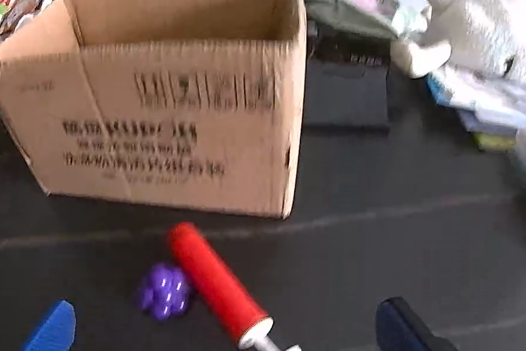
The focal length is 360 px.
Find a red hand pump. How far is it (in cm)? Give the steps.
Position in the image: (217, 282)
Opposite edges: (213, 312), (245, 288)
Size in the image = √((245 − 213)² + (312 − 288)²) = 40 px
Real size ≈ 2.6 cm
Depth = focal length × real size / size in the image = 360 × 2.6 / 40 = 23.4 cm
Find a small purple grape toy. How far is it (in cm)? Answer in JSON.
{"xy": [164, 292], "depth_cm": 22.5}
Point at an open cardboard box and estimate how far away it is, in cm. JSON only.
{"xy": [165, 124], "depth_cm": 22.8}
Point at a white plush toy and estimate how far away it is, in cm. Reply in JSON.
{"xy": [492, 37], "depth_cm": 31.7}
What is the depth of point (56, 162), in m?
0.280
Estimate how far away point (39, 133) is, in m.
0.255
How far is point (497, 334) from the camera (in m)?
0.194
